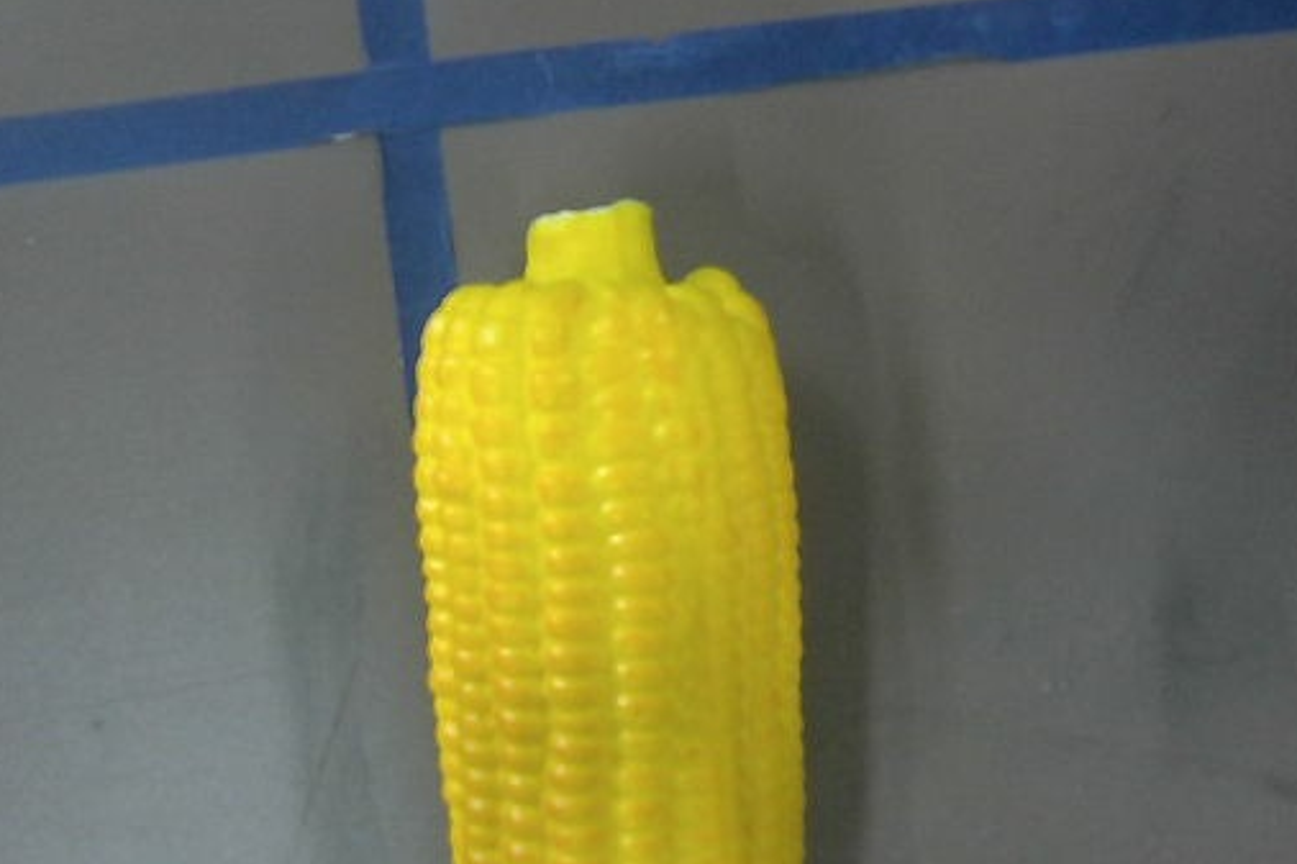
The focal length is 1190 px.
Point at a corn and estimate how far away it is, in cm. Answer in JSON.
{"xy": [606, 511], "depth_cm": 14.3}
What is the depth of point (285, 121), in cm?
18.4
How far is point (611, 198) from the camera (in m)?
0.18
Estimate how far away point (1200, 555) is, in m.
0.19
